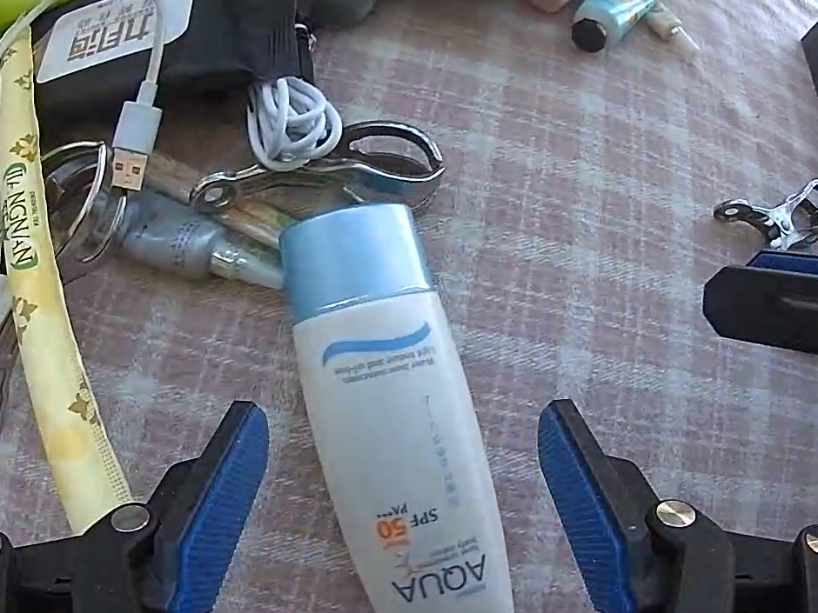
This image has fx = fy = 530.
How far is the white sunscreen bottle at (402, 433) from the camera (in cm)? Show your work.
Physical span ≈ 4.4 cm
Opposite edges: (318, 457), (474, 413)
Apparent span = √((474 − 318)² + (457 − 413)²) = 162 px
Depth = focal length × physical span / apparent span = 530 × 4.4 / 162 = 14.4 cm
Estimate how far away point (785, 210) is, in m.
0.199
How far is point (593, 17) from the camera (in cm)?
21.4
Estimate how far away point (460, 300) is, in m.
0.178
